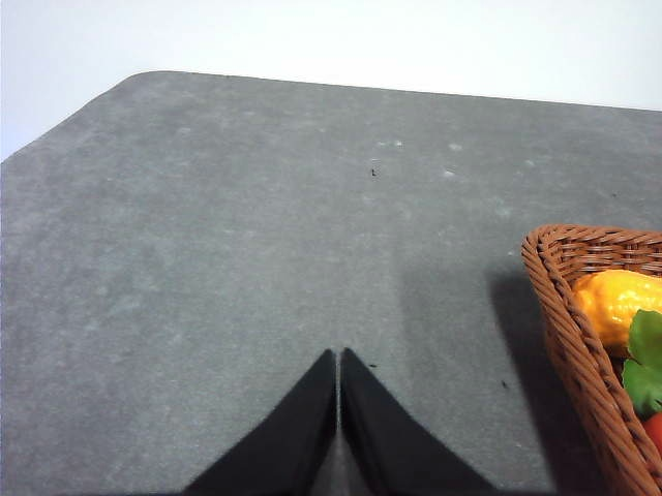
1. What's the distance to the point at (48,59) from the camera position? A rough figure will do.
About 69 cm.
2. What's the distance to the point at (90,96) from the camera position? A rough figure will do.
About 72 cm.
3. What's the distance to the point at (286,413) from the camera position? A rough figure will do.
About 9 cm.
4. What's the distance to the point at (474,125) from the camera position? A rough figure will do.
About 61 cm.
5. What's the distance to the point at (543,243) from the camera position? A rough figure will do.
About 27 cm.
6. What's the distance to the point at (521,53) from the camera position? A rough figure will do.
About 68 cm.
